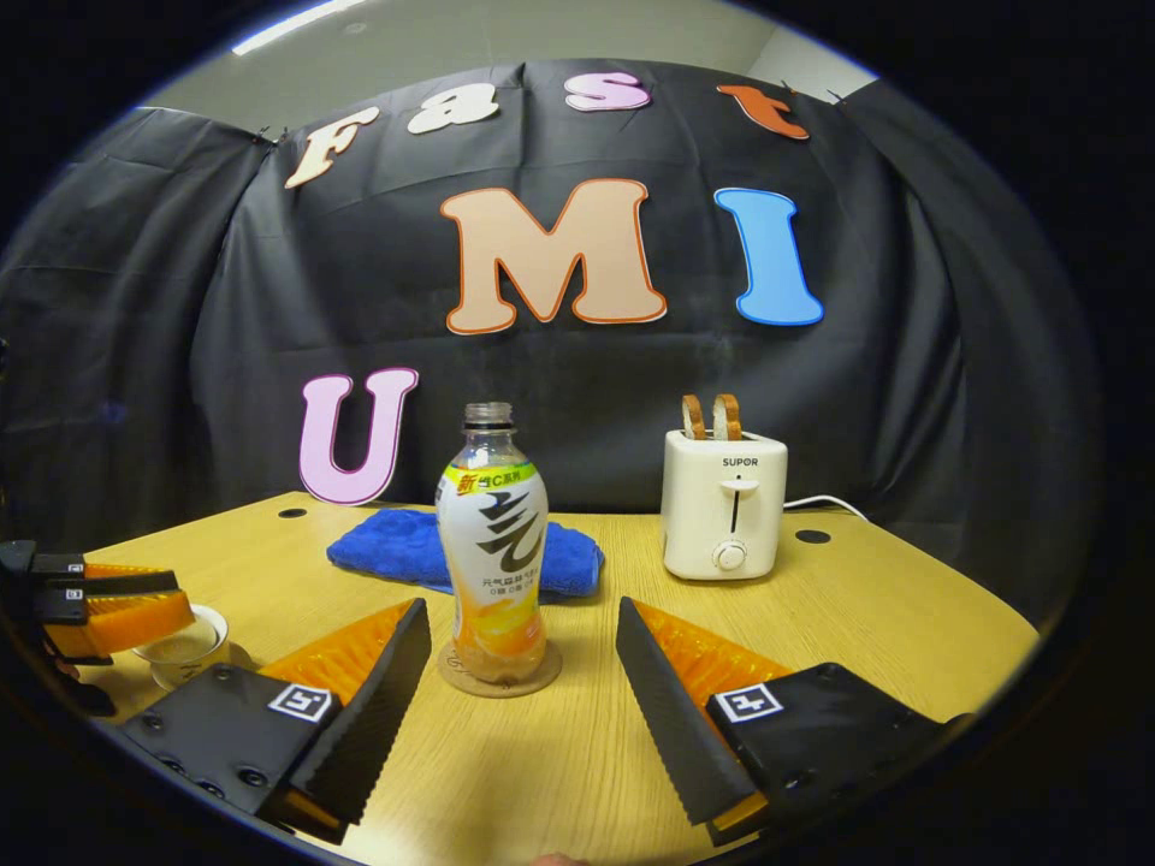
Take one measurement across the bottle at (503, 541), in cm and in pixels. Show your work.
Actual span: about 6.0 cm
Edge pixels: (444, 549), (543, 536)
Span in the image = sqrt((543 - 444)^2 + (549 - 536)^2) = 100 px
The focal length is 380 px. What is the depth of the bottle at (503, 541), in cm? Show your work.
Distance = focal length * actual span / span in the image = 380 * 6.0 / 100 = 22.8 cm
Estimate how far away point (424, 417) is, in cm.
73.7
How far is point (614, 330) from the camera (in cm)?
62.7
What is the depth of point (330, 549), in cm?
42.2
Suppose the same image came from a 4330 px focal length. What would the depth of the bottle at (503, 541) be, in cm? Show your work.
Distance = focal length * actual span / span in the image = 4330 * 6.0 / 100 = 259.8 cm
